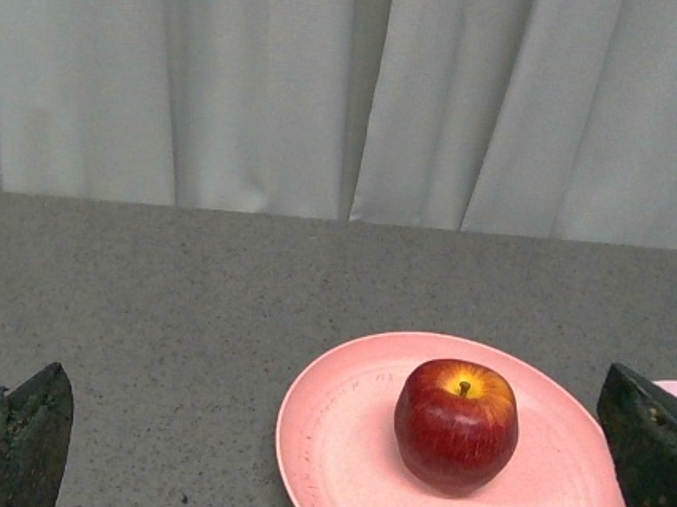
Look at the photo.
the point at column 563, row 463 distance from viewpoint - 45 centimetres.
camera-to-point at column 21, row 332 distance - 51 centimetres.
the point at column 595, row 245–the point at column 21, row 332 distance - 61 centimetres.
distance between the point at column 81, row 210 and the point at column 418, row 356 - 42 centimetres.
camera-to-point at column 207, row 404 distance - 47 centimetres.
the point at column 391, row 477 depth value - 42 centimetres.
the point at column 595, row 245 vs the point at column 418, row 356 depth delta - 23 centimetres.
